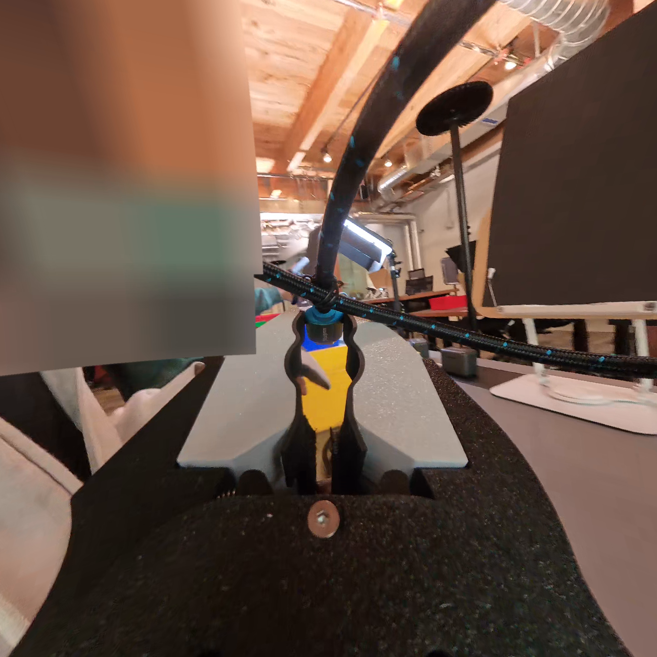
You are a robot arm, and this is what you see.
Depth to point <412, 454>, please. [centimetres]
~6.5 centimeters

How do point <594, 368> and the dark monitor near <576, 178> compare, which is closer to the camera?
point <594, 368>

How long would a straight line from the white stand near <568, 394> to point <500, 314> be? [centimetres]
~17.0 centimeters

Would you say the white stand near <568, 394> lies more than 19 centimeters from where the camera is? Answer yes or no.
yes

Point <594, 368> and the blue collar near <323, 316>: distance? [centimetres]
~9.4 centimeters

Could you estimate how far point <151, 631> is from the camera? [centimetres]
~3.8 centimeters

